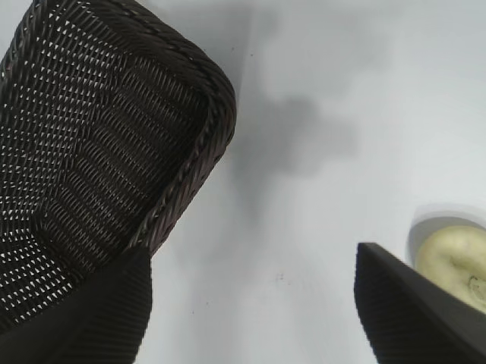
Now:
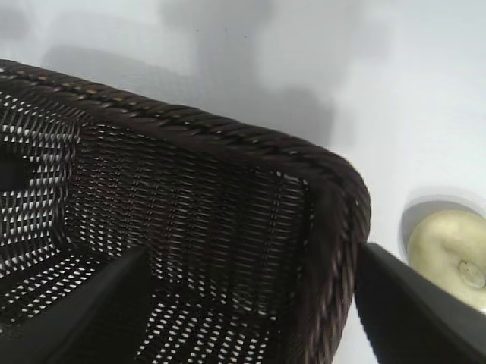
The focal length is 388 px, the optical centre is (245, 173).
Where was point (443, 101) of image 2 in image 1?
[449, 115]
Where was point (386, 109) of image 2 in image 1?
[393, 123]
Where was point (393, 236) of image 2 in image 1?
[401, 250]
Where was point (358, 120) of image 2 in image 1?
[364, 134]
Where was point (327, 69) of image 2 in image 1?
[333, 83]
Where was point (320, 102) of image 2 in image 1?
[326, 116]
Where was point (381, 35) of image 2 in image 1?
[387, 50]
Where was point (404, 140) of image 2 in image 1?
[411, 154]
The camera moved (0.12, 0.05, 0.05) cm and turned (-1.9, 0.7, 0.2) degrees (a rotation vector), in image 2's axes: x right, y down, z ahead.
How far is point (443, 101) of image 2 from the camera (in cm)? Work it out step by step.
In image 1: (449, 115)
Lens distortion: small
With the camera's turn undone = (449, 115) rotated by (1.9, -0.7, -0.2) degrees = (444, 101)
Parallax in x = 444 - 443 = 1 px, too small to triangulate
Estimated depth: about 27.7 cm
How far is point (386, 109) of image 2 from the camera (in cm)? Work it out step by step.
In image 1: (393, 123)
Lens distortion: small
With the camera's turn undone = (393, 123) rotated by (1.9, -0.7, -0.2) degrees = (388, 110)
Parallax in x = 388 - 386 = 2 px, too small to triangulate
Estimated depth: about 28.9 cm
